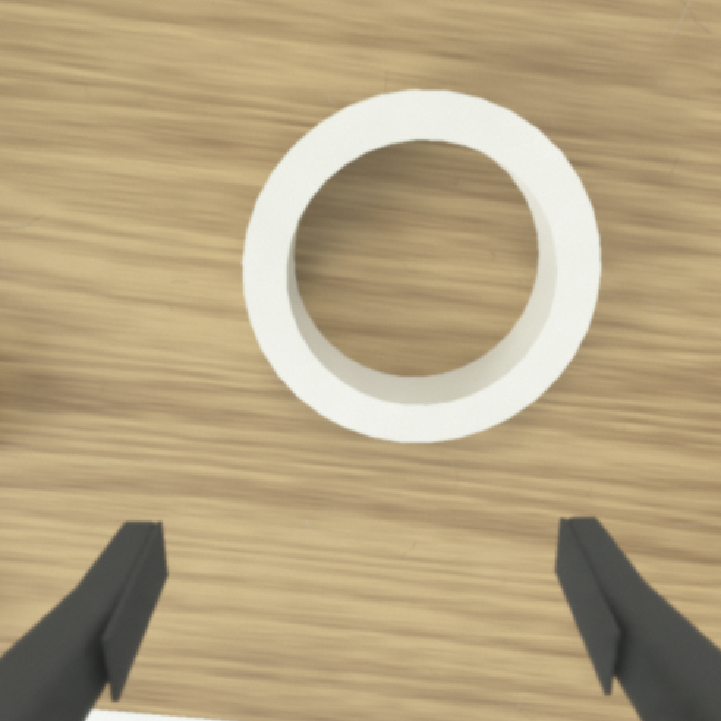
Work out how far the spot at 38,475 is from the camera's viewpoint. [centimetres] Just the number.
26.0
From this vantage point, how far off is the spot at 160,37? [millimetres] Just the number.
214
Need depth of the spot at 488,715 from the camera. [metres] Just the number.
0.295
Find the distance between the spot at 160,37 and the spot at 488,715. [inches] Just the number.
10.5
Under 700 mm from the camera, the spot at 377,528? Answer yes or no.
yes
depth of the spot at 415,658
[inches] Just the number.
11.2
